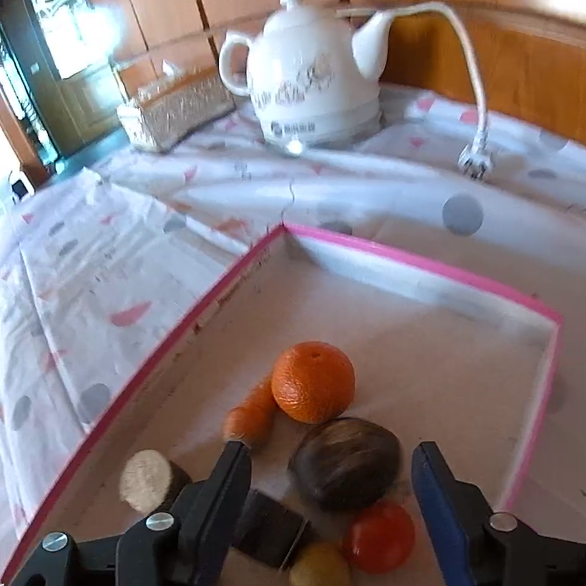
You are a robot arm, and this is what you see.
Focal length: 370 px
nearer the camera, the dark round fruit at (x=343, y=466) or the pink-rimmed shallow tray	dark round fruit
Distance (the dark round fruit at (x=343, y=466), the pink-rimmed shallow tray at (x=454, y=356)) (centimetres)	9.2
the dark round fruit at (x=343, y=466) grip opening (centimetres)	4.1
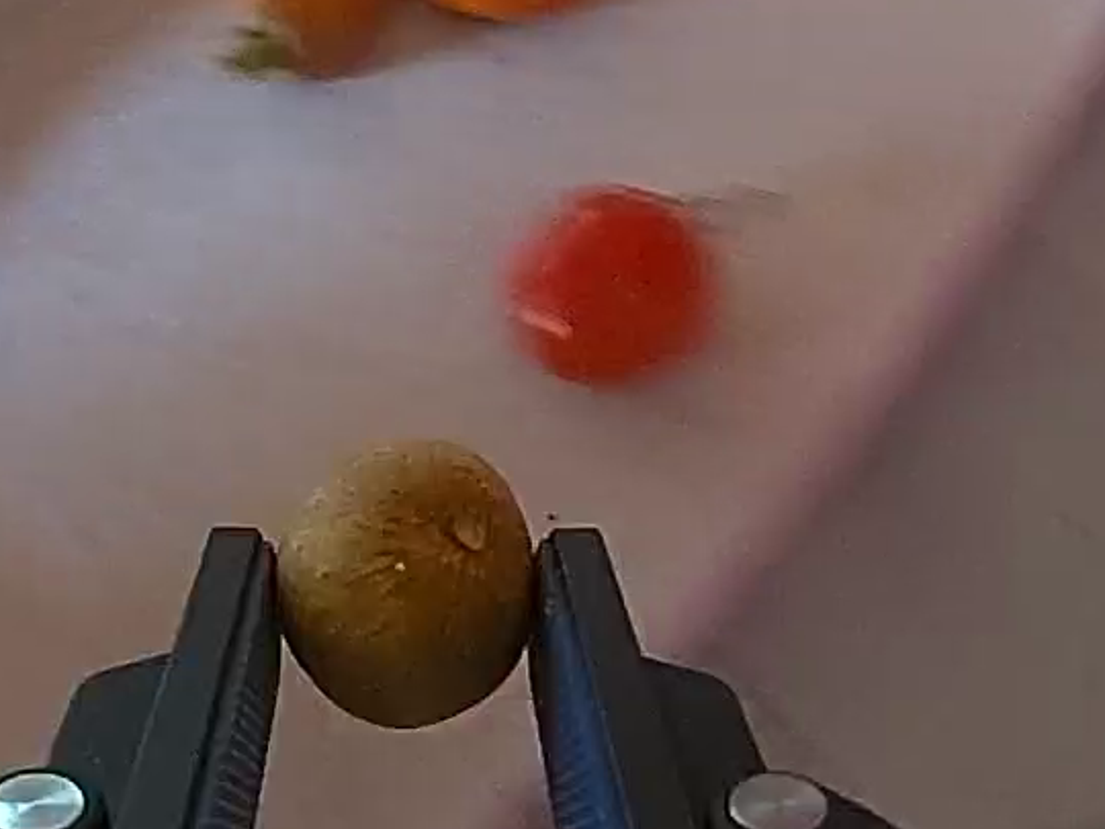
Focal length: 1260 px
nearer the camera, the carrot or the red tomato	red tomato
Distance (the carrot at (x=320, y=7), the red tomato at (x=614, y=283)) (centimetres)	8.1
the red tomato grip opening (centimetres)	3.0
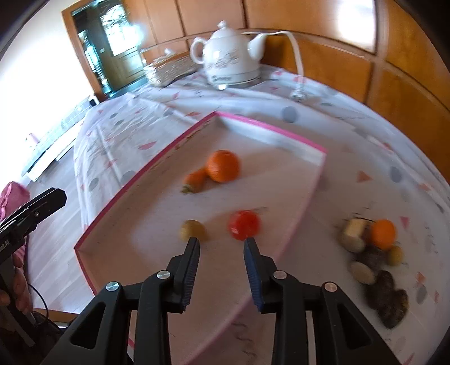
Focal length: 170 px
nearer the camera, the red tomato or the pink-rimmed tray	red tomato
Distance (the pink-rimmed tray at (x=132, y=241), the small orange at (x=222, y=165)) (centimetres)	14.1
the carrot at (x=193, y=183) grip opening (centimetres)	2.3
